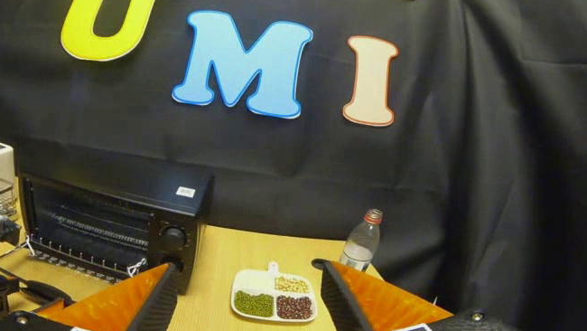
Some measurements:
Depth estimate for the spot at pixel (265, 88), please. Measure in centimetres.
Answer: I'd estimate 73.8 cm.
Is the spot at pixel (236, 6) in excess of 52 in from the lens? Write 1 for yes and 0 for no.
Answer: 0
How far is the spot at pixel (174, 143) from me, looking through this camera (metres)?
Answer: That's 0.701 m.
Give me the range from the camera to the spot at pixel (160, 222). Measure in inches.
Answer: Maybe 15.1 in.
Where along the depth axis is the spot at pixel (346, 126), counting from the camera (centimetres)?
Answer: It's roughly 80.1 cm from the lens.
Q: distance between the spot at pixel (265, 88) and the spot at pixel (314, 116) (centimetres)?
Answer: About 15.8 cm.
